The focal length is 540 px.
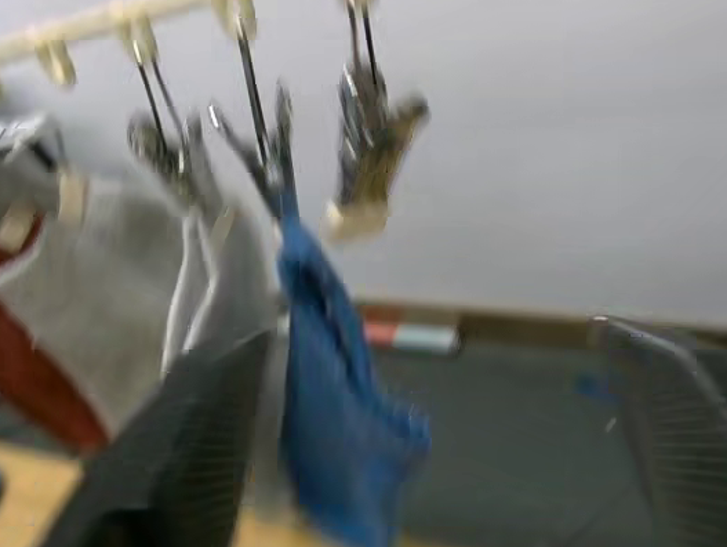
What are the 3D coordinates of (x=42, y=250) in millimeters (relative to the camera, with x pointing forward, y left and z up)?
(270, 157, 11)

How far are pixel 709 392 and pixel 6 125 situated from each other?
1.34 meters

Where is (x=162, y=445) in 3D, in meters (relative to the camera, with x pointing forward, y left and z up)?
(0.067, 0.025, -0.021)

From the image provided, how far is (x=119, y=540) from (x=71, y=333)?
0.26 m

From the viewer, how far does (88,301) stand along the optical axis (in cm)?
28.6

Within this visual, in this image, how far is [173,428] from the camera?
6.9cm

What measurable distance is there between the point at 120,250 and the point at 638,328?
0.879ft

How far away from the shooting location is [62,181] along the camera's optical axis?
0.924 ft

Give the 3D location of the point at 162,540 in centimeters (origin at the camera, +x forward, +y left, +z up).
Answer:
(6.5, 2.4, -3.2)

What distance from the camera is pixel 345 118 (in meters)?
0.22

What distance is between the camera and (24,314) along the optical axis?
0.903ft

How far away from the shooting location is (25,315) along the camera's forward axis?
276 millimetres

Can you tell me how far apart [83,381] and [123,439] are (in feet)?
0.85

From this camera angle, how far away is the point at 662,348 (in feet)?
0.27

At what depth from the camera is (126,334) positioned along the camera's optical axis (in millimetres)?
295

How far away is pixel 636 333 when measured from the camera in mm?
91
